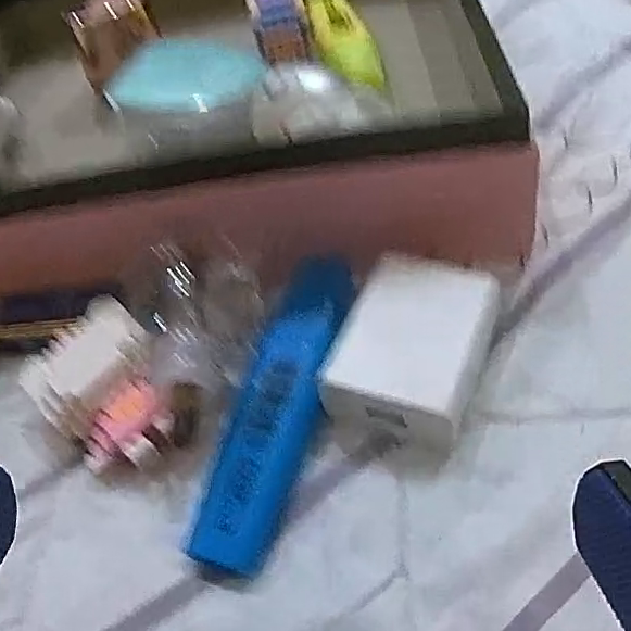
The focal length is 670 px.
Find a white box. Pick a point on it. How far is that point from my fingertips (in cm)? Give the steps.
Where the fingertips would meet: pixel (295, 462), depth ≈ 12.9 cm
White box: pixel (402, 368), depth ≈ 17.9 cm
Ahead = object depth - fingertip depth = 17.9 - 12.9 = 5.0 cm
Right of the fingertips ≈ 2.9 cm
Down from the fingertips ≈ -1.2 cm
Straight-line distance = sqrt(ahead^2 + right^2 + down^2) = sqrt(5.0^2 + 2.9^2 + (-1.2)^2) = 5.9 cm
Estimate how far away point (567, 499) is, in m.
0.161
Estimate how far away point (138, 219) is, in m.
0.215
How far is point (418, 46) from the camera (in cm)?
31.9
